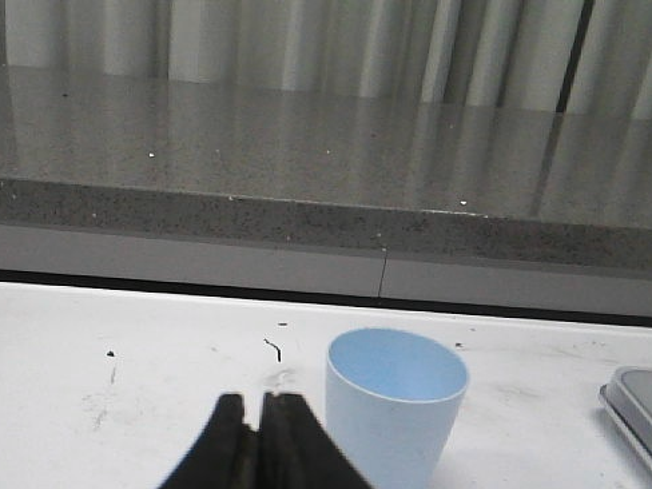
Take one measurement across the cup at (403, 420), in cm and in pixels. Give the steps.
Physical size: about 6.7 cm
Edge pixels: (326, 388), (447, 438)
Apparent size = sqrt((447 - 326)^2 + (438 - 388)^2) = 131 px
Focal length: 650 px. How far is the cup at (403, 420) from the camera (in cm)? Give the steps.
Depth = focal length * physical size / apparent size = 650 * 6.7 / 131 = 33.2 cm
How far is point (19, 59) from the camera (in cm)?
111.0
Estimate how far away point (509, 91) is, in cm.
112.7
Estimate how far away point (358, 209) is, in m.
0.559
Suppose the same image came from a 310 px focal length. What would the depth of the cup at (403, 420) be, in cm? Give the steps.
Depth = focal length * physical size / apparent size = 310 * 6.7 / 131 = 15.9 cm
